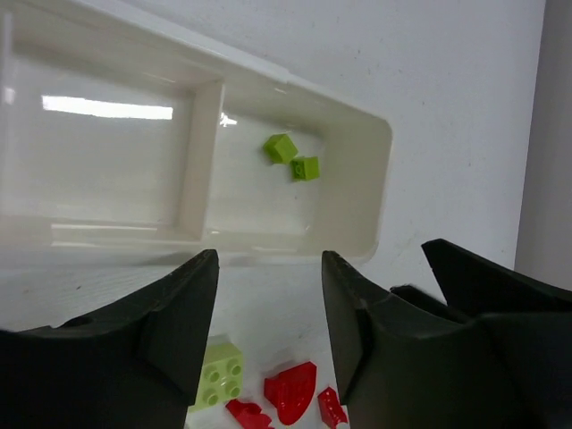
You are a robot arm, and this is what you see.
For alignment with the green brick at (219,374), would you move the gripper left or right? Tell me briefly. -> Confirmed: left.
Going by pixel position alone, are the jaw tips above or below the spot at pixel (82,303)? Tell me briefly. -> In the image, the jaw tips are above the spot at pixel (82,303).
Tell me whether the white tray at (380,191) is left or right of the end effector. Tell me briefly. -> Easy: right.
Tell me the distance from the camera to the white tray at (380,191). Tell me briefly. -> 9.3 inches, roughly.
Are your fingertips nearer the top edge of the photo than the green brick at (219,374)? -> Yes.
